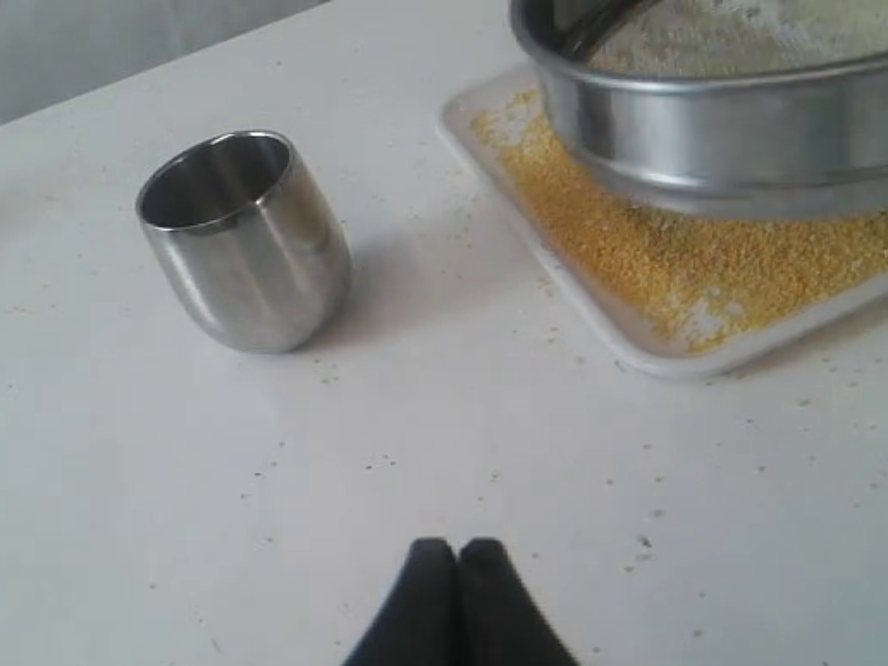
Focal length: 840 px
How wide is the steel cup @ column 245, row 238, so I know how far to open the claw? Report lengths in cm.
7.0
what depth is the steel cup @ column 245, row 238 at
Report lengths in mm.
320
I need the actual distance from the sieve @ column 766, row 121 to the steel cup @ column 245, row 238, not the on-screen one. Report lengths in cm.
18.5
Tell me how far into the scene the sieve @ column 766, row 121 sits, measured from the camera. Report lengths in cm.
23.9
